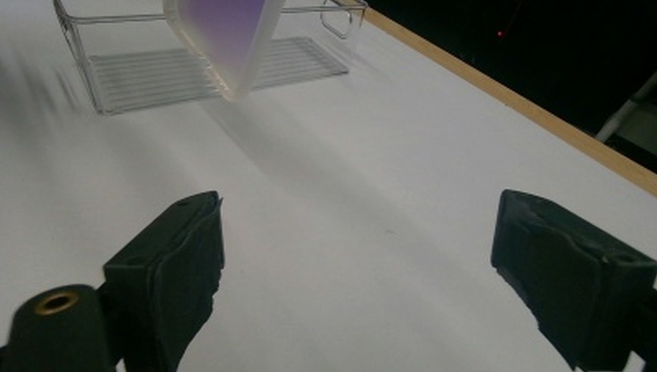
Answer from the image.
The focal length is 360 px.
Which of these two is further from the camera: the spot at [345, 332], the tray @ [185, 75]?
That's the tray @ [185, 75].
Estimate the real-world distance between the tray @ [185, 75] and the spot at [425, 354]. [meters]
My estimate is 0.304 m.
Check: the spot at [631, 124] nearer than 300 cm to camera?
Yep.
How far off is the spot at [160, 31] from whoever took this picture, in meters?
Its depth is about 0.380 m.
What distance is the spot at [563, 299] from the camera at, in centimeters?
Estimated at 7.2 cm.
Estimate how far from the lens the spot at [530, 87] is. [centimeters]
About 152.7 cm from the camera.
